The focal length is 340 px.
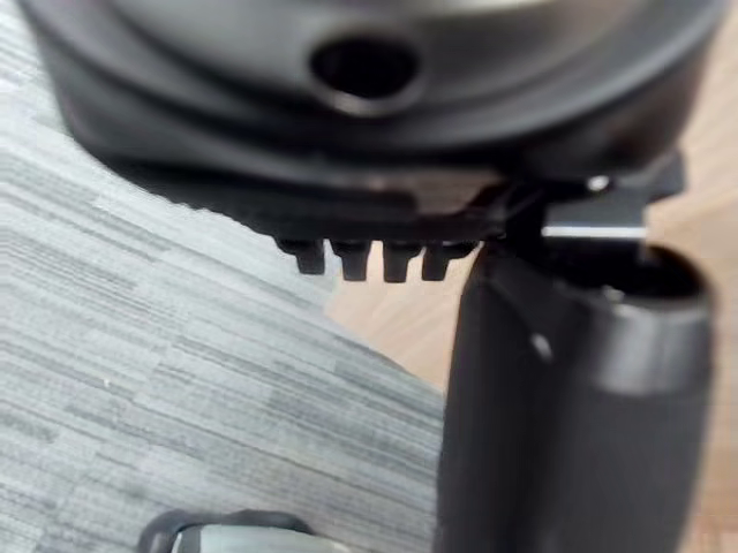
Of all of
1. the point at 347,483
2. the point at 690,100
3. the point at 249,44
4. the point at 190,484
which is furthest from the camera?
the point at 347,483

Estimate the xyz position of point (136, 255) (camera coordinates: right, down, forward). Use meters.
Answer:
(-0.371, -0.061, 0.516)

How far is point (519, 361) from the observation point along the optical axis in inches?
1.80

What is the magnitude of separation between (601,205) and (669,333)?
0.02 m

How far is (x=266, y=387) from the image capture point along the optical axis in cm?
50.5

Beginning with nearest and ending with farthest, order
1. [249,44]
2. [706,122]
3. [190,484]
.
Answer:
[249,44]
[706,122]
[190,484]

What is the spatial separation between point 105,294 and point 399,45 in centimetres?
58.9

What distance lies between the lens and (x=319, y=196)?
1.89 inches

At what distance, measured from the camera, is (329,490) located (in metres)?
0.49

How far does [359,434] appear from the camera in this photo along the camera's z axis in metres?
0.54

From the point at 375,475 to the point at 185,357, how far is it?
1.068ft

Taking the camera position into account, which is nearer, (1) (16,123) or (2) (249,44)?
(2) (249,44)

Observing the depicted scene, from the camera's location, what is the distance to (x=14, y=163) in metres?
0.50

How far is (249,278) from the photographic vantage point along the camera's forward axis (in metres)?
0.57

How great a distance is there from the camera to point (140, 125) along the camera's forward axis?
4.2 centimetres

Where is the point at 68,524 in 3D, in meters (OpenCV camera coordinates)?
(-0.351, 0.255, 0.374)

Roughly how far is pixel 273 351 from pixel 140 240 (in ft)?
0.88

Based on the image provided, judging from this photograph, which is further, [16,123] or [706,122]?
[16,123]

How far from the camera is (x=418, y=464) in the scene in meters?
0.55

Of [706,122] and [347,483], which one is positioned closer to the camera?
[706,122]

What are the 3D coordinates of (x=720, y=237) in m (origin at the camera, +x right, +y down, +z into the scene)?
(0.225, -0.039, 0.229)

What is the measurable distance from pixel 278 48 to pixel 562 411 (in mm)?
52

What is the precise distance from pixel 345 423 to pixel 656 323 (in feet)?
1.77
